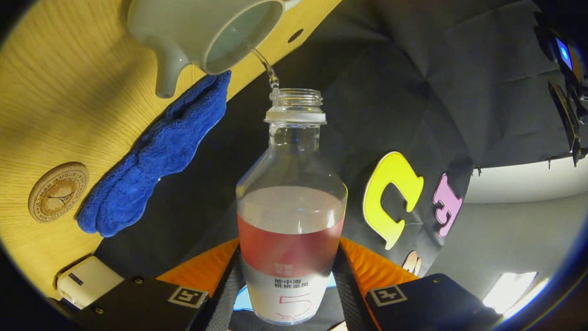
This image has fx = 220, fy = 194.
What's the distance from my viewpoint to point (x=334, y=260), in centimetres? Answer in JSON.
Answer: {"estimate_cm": 11.9}
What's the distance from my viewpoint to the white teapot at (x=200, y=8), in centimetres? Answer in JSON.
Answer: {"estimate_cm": 5.8}
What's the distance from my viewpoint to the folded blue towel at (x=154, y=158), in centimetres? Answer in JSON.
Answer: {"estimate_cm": 22.6}
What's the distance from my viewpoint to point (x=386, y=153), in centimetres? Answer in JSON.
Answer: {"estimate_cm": 67.9}
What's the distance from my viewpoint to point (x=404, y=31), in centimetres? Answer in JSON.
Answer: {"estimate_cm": 52.5}
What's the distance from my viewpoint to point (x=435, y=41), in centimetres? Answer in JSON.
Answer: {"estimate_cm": 53.2}
